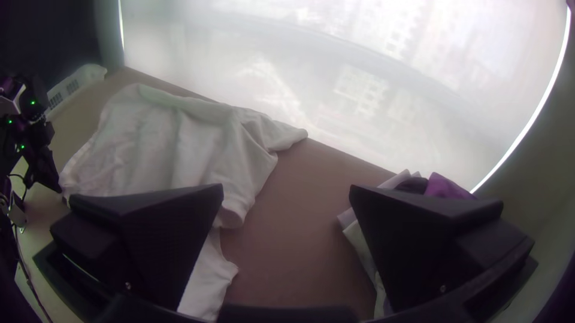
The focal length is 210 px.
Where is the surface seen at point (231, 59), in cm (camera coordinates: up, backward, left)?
(25.0, -61.2, 18.2)

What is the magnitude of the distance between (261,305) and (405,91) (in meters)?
0.574

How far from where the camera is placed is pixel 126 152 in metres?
0.362

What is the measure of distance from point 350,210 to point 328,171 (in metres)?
0.117

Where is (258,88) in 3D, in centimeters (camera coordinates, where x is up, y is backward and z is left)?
(15.4, -64.0, 9.5)

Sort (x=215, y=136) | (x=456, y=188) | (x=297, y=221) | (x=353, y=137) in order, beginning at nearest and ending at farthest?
(x=456, y=188) < (x=297, y=221) < (x=215, y=136) < (x=353, y=137)

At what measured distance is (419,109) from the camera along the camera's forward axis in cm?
49.1

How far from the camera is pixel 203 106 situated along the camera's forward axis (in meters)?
0.516

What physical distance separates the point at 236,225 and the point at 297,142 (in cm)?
24.6

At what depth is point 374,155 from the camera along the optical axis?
0.630m

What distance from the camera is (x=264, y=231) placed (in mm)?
319

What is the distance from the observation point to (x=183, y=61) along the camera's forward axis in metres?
0.689

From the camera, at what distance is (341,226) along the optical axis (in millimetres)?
346

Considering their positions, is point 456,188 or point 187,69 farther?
point 187,69

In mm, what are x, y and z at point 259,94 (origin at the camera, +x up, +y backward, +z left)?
(139, -651, 94)

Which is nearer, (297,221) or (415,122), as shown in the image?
(297,221)

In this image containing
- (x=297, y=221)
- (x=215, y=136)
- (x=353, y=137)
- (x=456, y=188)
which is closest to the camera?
(x=456, y=188)

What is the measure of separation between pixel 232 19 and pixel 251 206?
51.7 centimetres

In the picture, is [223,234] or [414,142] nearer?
[223,234]

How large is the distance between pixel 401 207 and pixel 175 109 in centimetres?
56.0

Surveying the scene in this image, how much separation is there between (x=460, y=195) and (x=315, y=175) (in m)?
0.289

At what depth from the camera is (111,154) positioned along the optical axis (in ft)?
1.141

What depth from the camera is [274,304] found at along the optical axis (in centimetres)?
23.0
